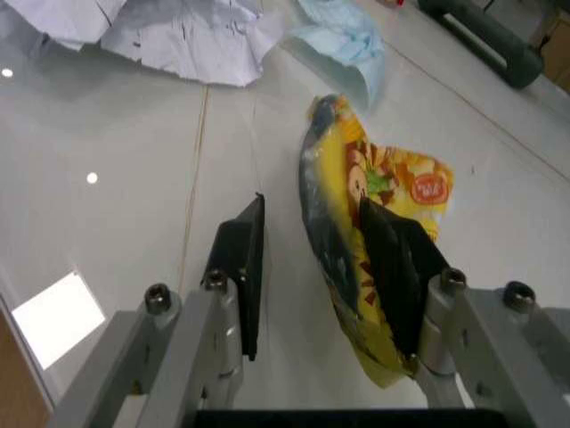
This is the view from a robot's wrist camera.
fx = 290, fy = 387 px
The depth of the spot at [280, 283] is 12.0 cm.
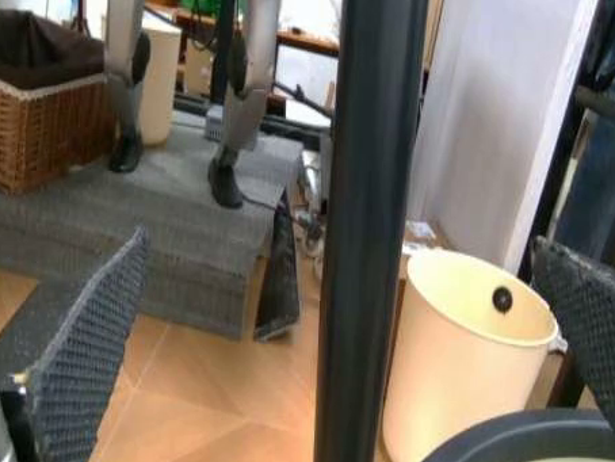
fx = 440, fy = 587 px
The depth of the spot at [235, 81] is 96.5 cm.
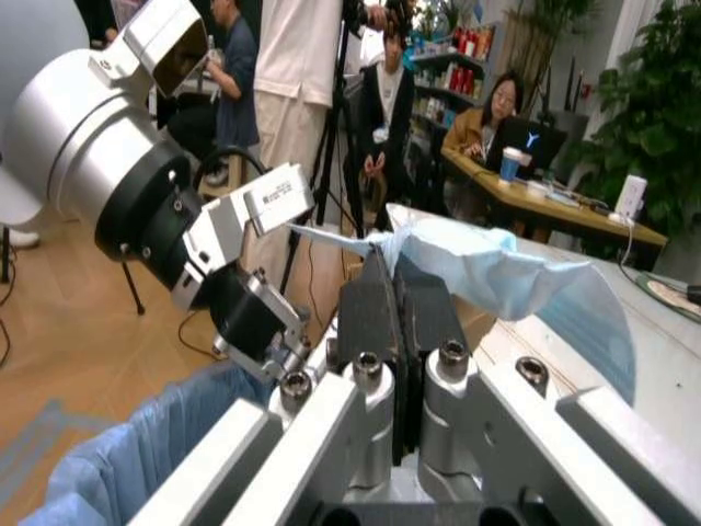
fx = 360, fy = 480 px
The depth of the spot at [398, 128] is 259.0 cm.
